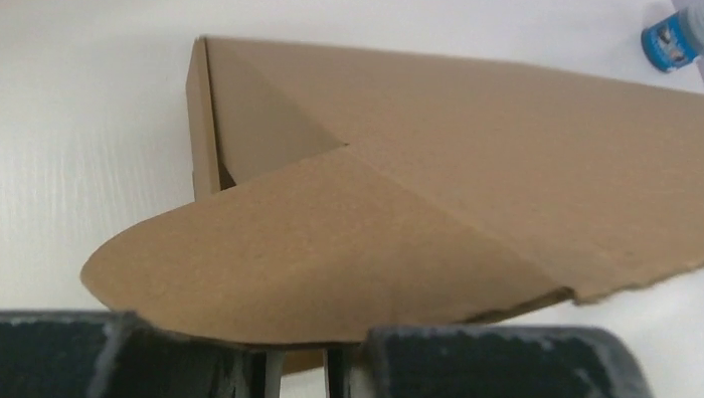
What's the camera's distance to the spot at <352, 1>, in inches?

14.1 in

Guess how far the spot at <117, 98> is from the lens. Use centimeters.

26.0 cm

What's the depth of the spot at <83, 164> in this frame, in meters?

0.244 m

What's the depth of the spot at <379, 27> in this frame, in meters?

0.366 m

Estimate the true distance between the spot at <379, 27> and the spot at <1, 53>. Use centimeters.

26.9 cm

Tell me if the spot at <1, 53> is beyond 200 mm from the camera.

yep

